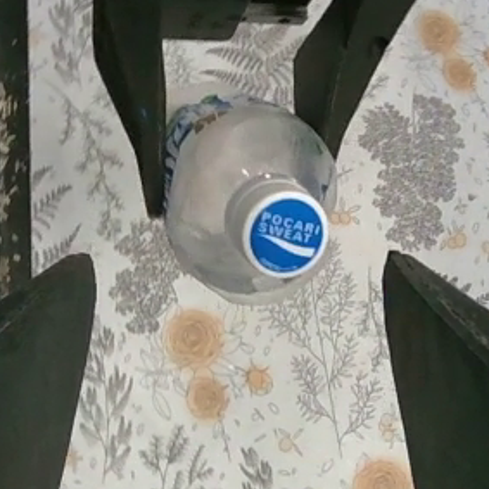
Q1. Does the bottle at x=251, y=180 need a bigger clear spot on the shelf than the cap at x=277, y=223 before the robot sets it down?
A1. Yes

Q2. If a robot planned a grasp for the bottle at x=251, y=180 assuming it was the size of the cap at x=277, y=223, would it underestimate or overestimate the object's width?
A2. Underestimate

